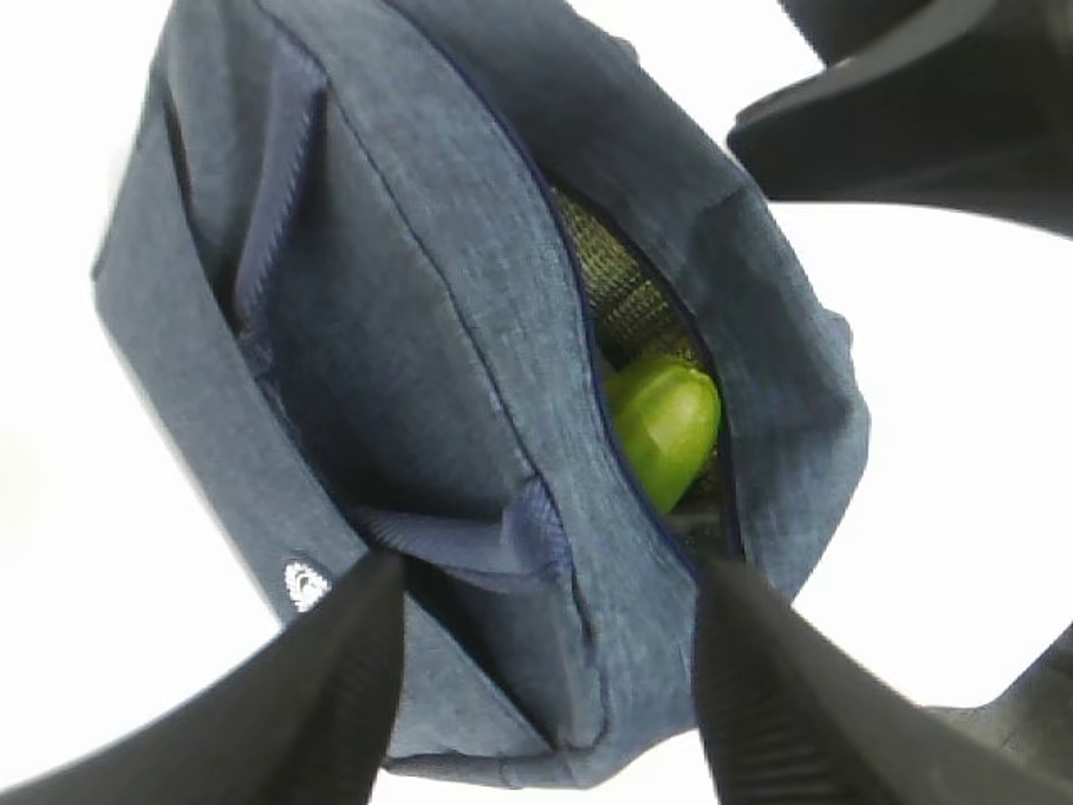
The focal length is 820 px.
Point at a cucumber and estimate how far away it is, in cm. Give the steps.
Pixel: (669, 428)
Opposite edges: (634, 362), (702, 474)
Size in the image = √((702 - 634)² + (474 - 362)²) = 131 px
Physical size ≈ 3.5 cm
Depth = focal length · physical size / size in the image = 820 · 3.5 / 131 = 21.9 cm
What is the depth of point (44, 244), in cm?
33.9
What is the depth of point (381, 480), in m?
0.20
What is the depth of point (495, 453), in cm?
15.0
